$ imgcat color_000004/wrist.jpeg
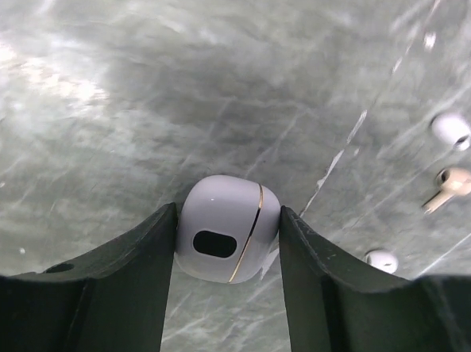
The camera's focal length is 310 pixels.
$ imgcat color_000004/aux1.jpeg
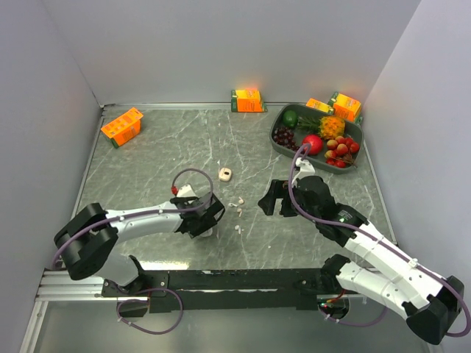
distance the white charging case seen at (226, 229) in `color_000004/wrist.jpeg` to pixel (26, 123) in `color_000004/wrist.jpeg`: 3.6 inches
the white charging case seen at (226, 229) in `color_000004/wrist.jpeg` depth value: 5.2 inches
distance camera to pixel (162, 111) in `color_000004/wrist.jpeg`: 5.3 inches
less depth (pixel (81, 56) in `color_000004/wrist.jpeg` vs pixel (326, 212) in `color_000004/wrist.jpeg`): pixel (81, 56) in `color_000004/wrist.jpeg`
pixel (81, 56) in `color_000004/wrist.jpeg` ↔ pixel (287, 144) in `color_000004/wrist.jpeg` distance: 3.8 inches
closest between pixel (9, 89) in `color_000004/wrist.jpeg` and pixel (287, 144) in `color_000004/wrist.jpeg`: pixel (9, 89) in `color_000004/wrist.jpeg`
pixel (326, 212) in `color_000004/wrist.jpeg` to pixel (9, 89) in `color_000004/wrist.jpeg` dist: 6.3 inches
